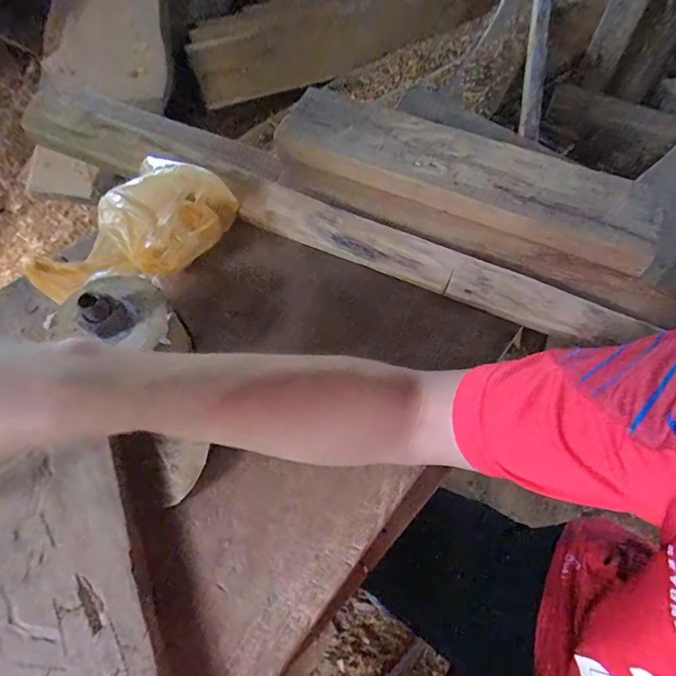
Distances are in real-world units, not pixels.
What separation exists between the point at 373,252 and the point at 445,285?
0.086m

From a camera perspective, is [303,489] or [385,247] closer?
[303,489]

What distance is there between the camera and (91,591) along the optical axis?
0.334 meters

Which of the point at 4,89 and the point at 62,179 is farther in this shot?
the point at 4,89

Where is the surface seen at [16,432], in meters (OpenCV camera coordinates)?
(-0.150, 0.044, 0.213)

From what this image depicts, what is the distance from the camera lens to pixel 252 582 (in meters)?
0.361

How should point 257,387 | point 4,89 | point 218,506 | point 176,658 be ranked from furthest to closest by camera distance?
point 4,89
point 218,506
point 176,658
point 257,387

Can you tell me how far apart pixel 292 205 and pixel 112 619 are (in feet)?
1.362

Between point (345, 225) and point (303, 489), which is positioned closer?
point (303, 489)

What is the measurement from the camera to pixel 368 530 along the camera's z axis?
381 mm

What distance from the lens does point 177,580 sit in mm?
355

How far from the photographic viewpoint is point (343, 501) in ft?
1.272

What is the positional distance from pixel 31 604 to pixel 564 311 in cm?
50.9

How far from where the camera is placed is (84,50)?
5.171ft

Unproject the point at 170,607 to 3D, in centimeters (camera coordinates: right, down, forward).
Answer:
(-12.7, 20.4, 34.5)

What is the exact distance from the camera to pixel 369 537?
1.242 feet

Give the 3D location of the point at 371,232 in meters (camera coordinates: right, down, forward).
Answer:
(0.037, -0.115, 0.496)

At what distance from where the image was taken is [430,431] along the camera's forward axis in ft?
1.079

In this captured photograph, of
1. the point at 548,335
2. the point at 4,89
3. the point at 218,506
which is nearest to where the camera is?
the point at 218,506

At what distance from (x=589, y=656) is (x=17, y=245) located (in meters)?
1.918

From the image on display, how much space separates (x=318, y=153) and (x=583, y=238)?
319 millimetres

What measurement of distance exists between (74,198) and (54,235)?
0.888 feet

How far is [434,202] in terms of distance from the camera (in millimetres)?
526
